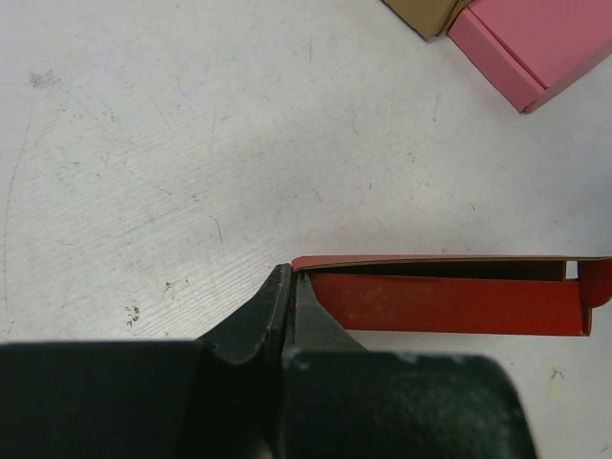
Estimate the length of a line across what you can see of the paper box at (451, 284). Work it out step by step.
True size ~ 3.1 cm
Edges: (451, 332), (452, 257)
Size in the image = sqrt((452 - 451)**2 + (332 - 257)**2) = 75 px
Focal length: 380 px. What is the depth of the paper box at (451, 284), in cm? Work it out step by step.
Depth = focal length * true size / size in the image = 380 * 3.1 / 75 = 15.7 cm
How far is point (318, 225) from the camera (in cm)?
24.5
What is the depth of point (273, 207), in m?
0.245
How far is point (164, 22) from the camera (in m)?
0.270
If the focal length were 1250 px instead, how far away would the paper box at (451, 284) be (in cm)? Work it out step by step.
Depth = focal length * true size / size in the image = 1250 * 3.1 / 75 = 51.7 cm
